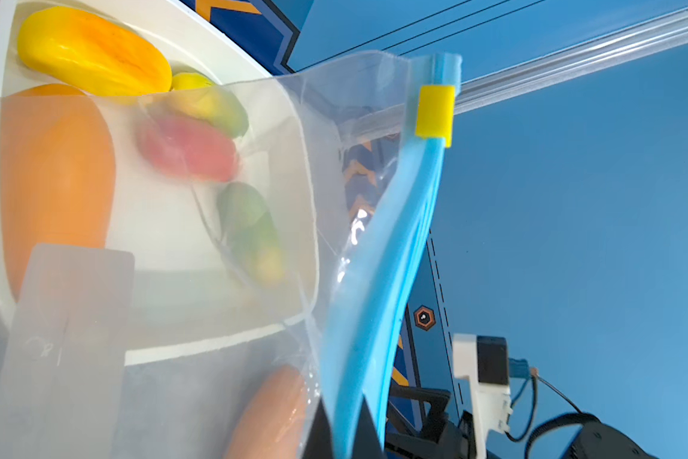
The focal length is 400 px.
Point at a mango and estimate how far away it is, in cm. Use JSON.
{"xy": [72, 44], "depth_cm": 30.8}
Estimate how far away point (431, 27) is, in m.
0.66
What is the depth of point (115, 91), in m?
0.34
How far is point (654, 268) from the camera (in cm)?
69.2
